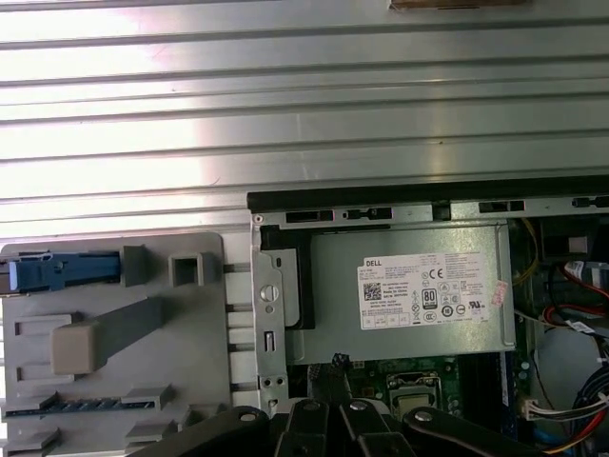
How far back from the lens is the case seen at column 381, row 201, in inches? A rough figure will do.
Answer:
8 inches
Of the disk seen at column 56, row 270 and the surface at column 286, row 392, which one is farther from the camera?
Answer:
the disk seen at column 56, row 270
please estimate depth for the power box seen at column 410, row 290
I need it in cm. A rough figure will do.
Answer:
22 centimeters
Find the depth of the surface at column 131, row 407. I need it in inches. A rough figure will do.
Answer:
14 inches
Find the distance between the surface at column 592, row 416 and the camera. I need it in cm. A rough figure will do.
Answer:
31 centimeters
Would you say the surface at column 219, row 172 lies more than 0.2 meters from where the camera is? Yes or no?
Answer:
yes
